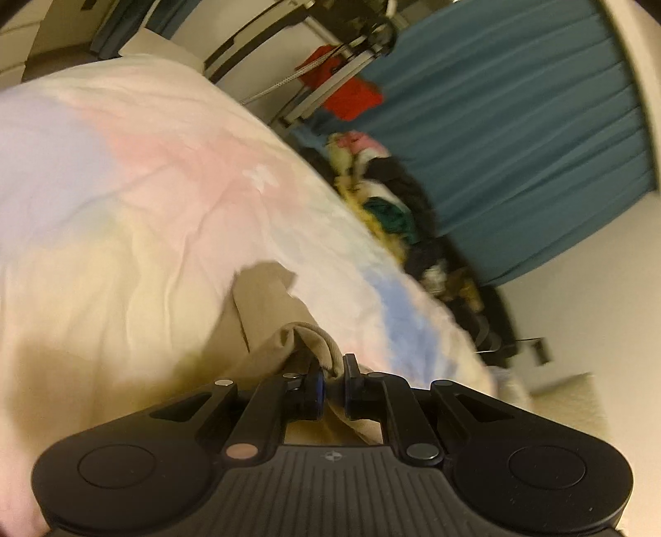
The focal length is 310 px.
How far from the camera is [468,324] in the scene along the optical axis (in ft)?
4.363

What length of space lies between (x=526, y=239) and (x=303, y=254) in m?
1.900

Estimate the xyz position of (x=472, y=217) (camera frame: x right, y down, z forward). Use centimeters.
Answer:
(83.8, -41.7, 168.9)

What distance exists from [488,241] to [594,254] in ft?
2.751

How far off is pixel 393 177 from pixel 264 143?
2.707ft

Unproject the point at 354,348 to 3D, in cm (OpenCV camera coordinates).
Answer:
(3.3, 9.3, 46.1)

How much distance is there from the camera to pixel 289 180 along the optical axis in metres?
0.522

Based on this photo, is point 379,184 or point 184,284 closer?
point 184,284

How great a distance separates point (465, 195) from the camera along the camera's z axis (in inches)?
64.09

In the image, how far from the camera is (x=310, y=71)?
0.934m

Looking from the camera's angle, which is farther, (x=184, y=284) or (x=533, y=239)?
(x=533, y=239)

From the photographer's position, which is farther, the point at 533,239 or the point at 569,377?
the point at 533,239

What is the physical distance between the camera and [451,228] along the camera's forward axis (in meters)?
1.757

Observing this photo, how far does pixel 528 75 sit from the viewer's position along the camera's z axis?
1.079m

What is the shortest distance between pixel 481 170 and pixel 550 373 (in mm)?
1240

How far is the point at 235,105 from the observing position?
0.473 metres

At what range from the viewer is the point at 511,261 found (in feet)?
6.294
